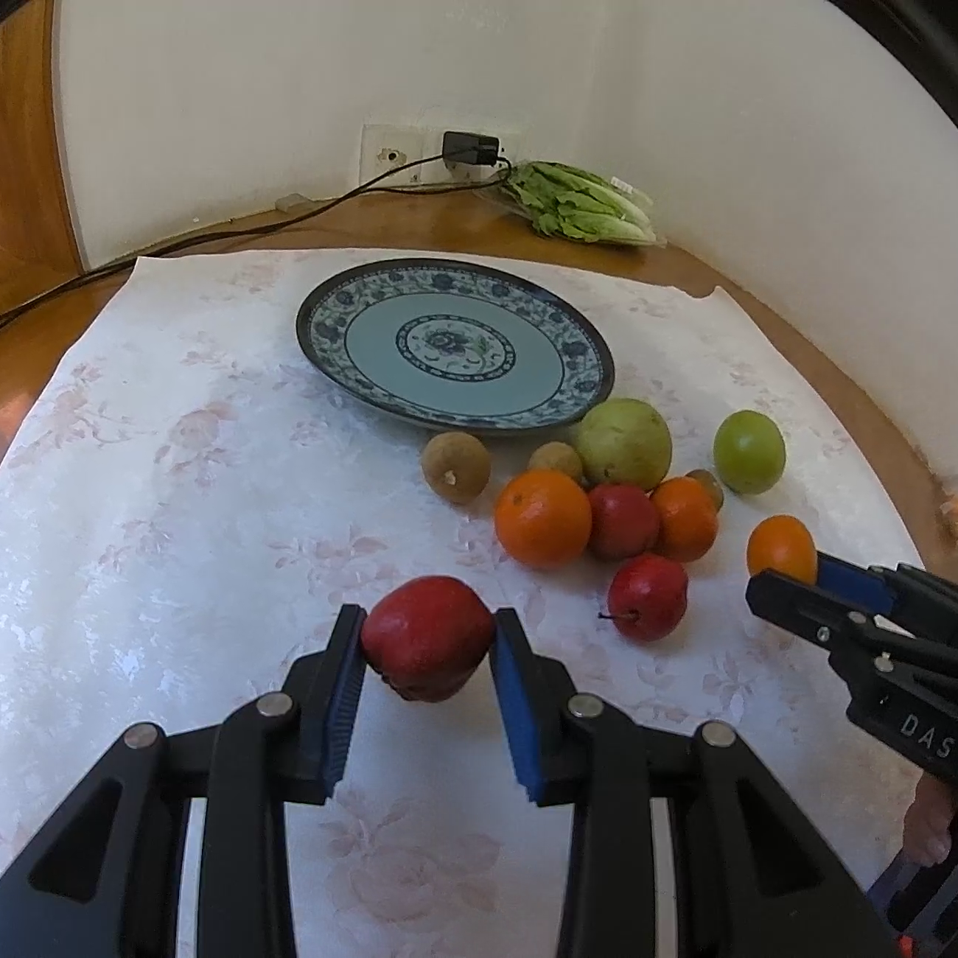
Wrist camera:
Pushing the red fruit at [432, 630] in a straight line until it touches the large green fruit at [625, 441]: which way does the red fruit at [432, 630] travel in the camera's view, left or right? right
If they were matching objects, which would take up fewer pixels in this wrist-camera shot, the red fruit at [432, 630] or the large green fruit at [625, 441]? the large green fruit
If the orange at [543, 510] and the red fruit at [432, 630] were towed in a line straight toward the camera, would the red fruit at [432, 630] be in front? yes
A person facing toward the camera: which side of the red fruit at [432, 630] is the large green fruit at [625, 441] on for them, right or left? left
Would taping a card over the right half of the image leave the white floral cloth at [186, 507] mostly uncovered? yes
